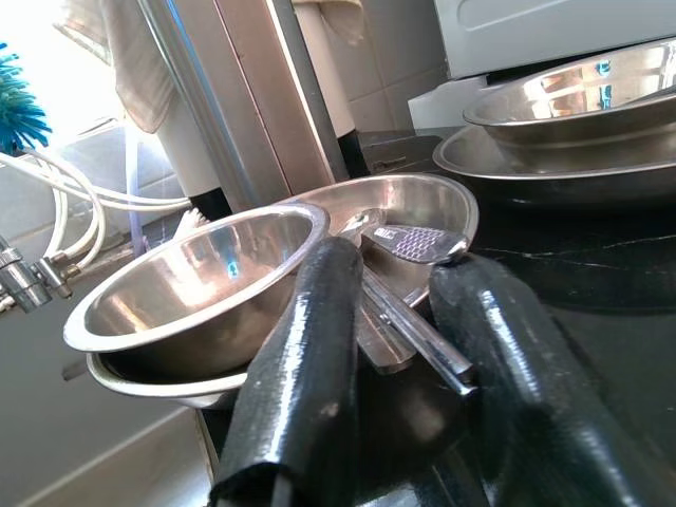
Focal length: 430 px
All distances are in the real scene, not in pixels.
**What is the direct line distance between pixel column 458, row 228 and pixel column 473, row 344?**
About 11.5 centimetres.

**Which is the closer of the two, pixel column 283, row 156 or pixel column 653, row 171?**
Pixel column 653, row 171.

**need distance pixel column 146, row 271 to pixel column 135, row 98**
About 22.9 centimetres.

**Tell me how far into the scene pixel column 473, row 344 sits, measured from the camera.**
About 7.0 centimetres.

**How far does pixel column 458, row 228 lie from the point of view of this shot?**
About 17.9 centimetres.

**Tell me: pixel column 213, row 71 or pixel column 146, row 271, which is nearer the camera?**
Pixel column 146, row 271.

